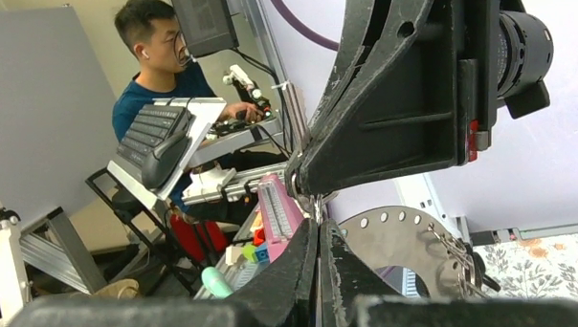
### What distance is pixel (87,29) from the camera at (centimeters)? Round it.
251

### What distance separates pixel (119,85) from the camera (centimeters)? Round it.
260

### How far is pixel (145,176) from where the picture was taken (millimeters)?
644

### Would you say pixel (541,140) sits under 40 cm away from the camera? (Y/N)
N.

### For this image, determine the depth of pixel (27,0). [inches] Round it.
101

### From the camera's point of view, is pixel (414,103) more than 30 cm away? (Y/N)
N.

